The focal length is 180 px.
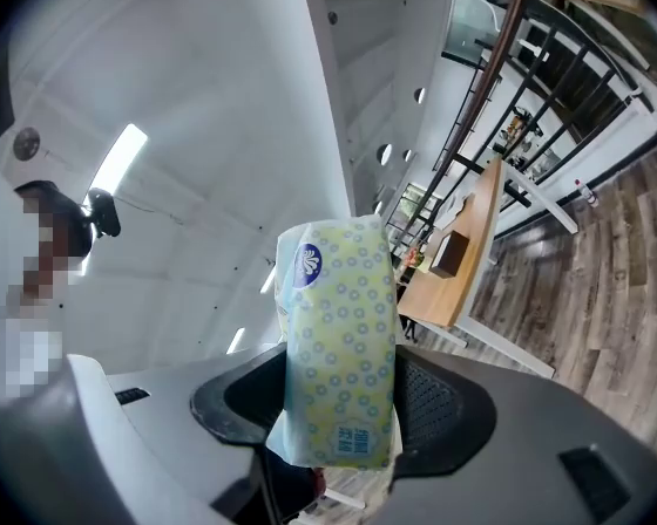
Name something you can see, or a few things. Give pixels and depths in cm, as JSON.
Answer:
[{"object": "packet", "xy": [337, 343], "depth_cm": 7.8}]

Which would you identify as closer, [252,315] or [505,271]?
[505,271]

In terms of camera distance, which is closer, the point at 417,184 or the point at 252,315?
the point at 252,315

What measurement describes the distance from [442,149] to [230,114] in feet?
22.98

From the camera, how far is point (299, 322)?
84 mm

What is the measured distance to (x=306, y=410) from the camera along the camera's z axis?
75 mm

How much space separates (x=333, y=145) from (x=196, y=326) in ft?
14.08

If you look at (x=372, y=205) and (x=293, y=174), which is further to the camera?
(x=372, y=205)

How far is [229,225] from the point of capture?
3.02m

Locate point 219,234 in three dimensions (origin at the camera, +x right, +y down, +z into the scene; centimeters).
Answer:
(-196.5, -48.8, 295.3)

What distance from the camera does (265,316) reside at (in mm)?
4782

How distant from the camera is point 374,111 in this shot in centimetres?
375.6

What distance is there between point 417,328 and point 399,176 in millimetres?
6218

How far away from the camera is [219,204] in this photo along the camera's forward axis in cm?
264.1

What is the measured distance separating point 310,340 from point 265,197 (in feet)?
12.44

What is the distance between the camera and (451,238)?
0.70 metres

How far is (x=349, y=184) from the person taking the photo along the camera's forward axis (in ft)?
8.91

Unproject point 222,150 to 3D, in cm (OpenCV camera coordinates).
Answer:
(-156.0, -160.7, 212.9)
